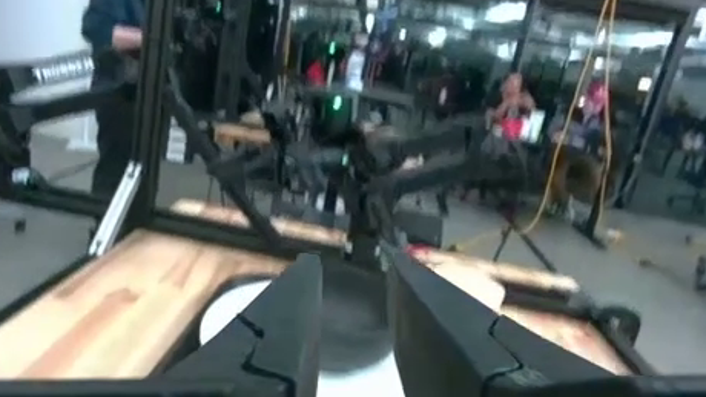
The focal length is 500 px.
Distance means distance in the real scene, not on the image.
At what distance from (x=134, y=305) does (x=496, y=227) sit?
11.319ft

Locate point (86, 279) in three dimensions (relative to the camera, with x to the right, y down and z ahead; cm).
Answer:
(-33.8, 10.3, 61.2)

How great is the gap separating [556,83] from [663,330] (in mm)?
2103

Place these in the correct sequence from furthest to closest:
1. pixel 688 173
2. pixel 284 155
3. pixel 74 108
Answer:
pixel 688 173
pixel 74 108
pixel 284 155

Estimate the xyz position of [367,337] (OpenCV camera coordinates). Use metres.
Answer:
(0.013, 0.130, 0.469)

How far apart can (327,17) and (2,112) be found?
11.589ft

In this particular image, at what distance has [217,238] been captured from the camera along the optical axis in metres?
0.788

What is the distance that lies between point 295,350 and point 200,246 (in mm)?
742

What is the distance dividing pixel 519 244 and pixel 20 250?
2.991 m

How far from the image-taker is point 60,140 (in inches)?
136.14

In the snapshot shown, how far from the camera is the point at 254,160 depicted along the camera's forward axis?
2.165ft

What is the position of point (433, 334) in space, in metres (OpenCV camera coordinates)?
(0.012, 0.021, 0.076)

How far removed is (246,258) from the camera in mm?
760

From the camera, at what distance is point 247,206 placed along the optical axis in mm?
761

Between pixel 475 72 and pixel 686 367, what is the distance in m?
2.538

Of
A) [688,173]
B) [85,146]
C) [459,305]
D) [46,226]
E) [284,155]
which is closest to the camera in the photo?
[459,305]

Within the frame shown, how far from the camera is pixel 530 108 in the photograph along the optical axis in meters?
3.797

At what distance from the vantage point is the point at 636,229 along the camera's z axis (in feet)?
13.905

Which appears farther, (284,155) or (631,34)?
(631,34)

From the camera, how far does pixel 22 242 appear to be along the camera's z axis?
225.0 cm

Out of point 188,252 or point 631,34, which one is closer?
point 188,252

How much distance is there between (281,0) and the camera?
12.920ft
